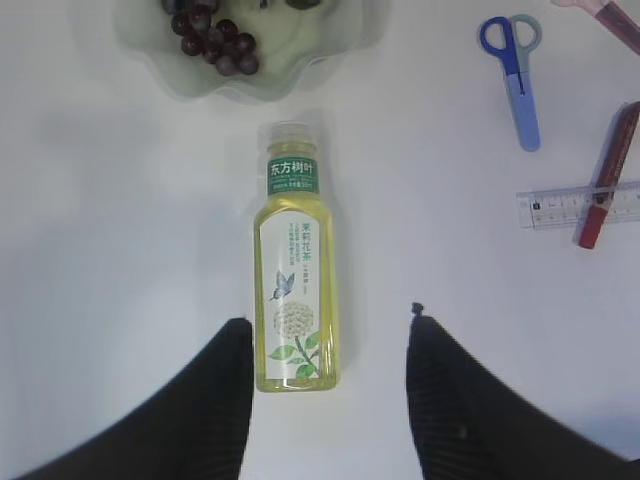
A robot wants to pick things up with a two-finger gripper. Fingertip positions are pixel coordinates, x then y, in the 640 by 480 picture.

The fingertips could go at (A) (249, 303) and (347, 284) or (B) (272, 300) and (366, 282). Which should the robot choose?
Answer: A

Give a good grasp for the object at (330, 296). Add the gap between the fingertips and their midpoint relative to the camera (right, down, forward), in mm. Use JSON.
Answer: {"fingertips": [[246, 254], [347, 248]], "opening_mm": 81, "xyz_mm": [-19, 22, 388]}

